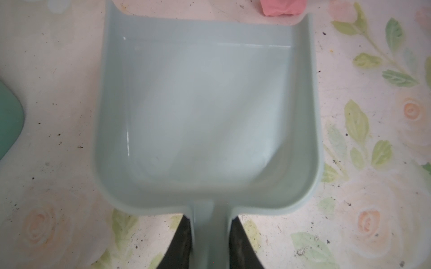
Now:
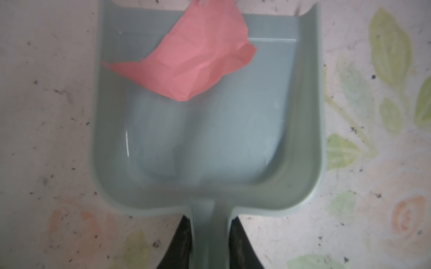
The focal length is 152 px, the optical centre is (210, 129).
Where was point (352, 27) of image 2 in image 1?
[335, 106]
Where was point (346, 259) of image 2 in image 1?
[328, 241]
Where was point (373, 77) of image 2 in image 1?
[346, 134]
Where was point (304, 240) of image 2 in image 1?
[302, 222]
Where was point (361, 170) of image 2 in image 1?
[338, 186]
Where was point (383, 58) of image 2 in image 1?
[352, 125]
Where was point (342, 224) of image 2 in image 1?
[326, 217]
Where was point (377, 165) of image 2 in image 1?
[348, 185]
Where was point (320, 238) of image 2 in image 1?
[312, 223]
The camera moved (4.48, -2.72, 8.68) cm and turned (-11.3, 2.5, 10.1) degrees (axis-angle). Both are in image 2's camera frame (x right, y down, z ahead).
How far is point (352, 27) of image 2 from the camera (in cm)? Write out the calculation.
Same point in image 1: (335, 106)
Lens distortion: small, but non-square pixels can throw off triangulation
Depth by eye ≈ 10.5 cm
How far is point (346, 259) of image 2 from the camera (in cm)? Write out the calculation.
Same point in image 1: (328, 241)
Lens distortion: small, but non-square pixels can throw off triangulation
Depth by eye ≈ 10.5 cm
